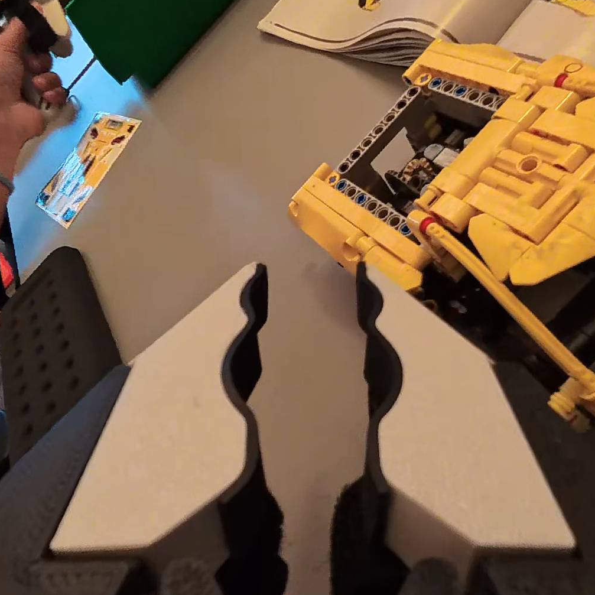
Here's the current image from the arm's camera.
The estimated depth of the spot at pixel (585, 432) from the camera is 6.4 in.
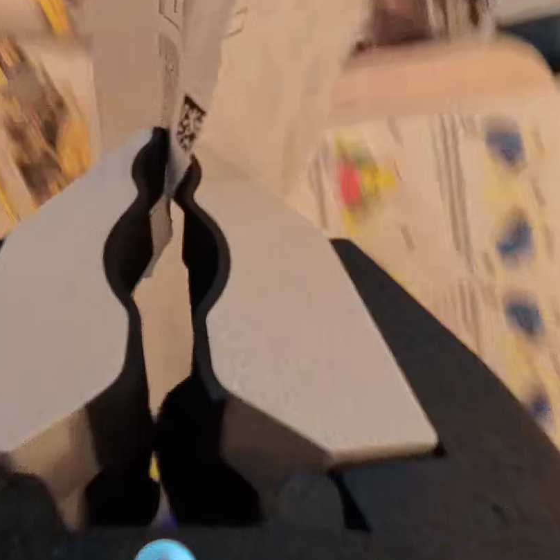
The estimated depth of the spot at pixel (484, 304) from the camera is 18.4 in.
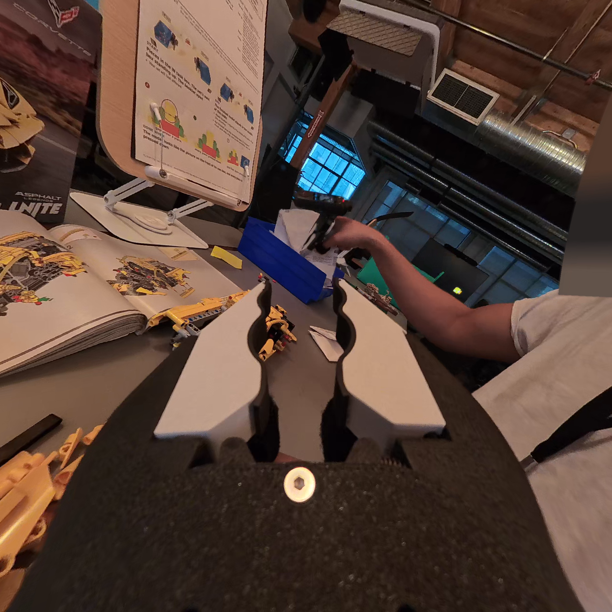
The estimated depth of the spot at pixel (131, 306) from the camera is 10.7 in.
